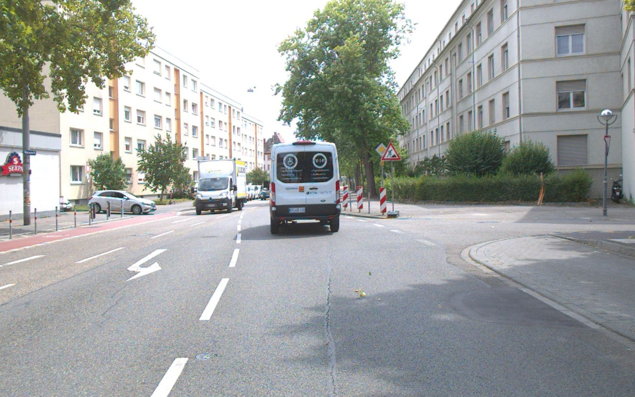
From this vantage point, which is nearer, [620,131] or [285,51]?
[620,131]

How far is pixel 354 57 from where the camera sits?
169 ft

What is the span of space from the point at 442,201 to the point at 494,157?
3.73m

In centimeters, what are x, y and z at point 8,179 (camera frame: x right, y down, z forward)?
(-1525, -88, 3136)

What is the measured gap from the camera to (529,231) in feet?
56.1

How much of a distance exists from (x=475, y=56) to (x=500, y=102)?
26.7ft

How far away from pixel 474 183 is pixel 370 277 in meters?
24.3

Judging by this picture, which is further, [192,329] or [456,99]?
[456,99]

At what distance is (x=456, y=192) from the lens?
3443cm

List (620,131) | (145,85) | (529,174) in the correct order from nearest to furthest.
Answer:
(529,174) < (620,131) < (145,85)

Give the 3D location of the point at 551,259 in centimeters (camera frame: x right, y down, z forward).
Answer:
(424, 105, 1181)

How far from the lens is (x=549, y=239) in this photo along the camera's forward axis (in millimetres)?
14993

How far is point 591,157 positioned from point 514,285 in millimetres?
30456

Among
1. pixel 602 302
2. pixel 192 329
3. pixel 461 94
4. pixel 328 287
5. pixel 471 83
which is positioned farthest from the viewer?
pixel 461 94

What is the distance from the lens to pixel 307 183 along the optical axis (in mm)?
17405

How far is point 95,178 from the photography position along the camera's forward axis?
52.3 m

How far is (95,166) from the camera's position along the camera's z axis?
50.6m

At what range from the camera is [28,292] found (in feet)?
29.9

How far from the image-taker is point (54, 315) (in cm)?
741

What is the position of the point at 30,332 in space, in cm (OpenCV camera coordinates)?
(-295, 131, 655)

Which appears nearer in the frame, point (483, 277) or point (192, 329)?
point (192, 329)

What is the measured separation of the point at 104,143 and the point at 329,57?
2071cm

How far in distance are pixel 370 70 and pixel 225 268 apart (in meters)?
47.2
